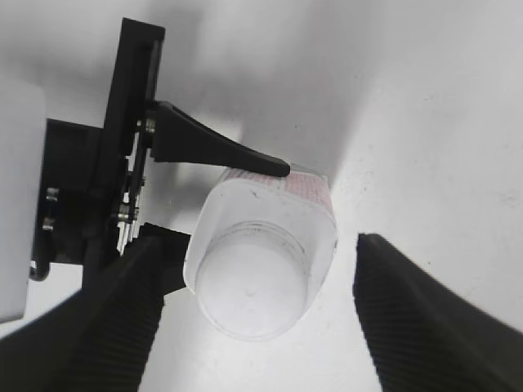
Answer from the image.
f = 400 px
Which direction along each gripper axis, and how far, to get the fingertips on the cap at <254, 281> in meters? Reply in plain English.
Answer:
Approximately 0.002 meters to the left, 0.012 meters down and 0.008 meters forward.
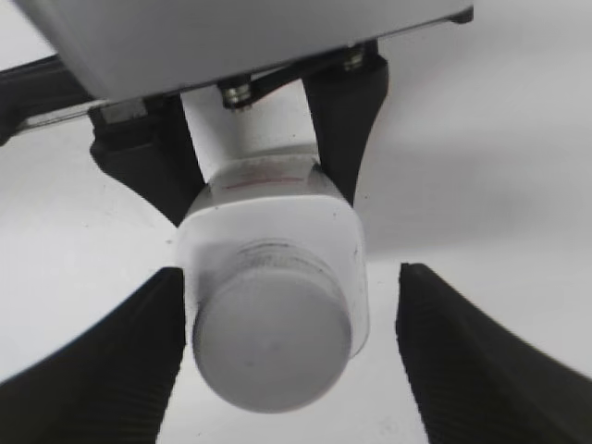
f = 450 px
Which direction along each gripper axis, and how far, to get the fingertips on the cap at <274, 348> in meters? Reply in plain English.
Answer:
Approximately 0.005 meters to the left, 0.002 meters down and 0.016 meters back.
